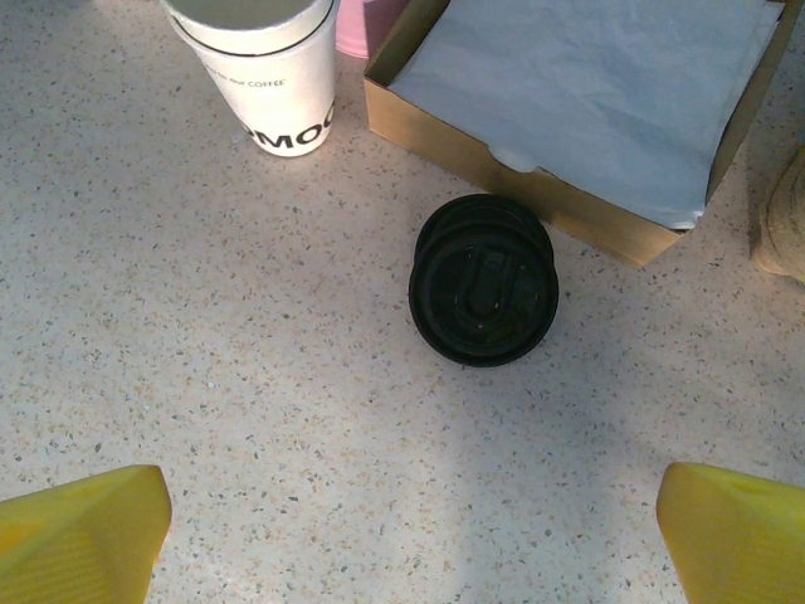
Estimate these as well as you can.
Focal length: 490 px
Query: Would a sideways shift to the camera's left take the gripper away from or toward the black lid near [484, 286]?
Result: away from
Query: If you crop this photo a little at a time from the top edge, which of the pink cup or the black lid gets cut off first?
Result: the pink cup
